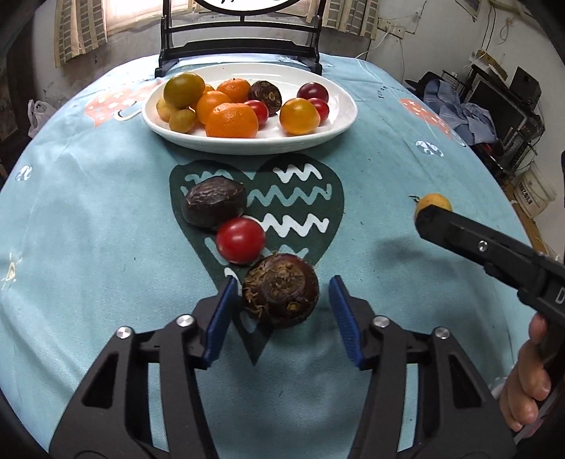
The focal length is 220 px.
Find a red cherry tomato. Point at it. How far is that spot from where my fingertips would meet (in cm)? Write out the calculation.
Where the fingertips would meet: at (282, 280), depth ≈ 13.1 cm
Red cherry tomato: at (241, 240), depth ≈ 11.8 cm
Ahead = object depth - fingertip depth = 11.8 - 13.1 = -1.3 cm
Right of the fingertips ≈ -2.3 cm
Down from the fingertips ≈ -2.6 cm
Total distance = √(ahead² + right² + down²) = √((-1.3)² + (-2.3)² + (-2.6)²) = 3.7 cm
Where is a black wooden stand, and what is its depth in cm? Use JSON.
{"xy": [240, 45], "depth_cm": 36.1}
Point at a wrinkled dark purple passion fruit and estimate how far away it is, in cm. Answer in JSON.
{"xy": [214, 204], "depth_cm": 12.3}
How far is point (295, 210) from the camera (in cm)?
16.5
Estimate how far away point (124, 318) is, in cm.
9.8
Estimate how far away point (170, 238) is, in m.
0.136
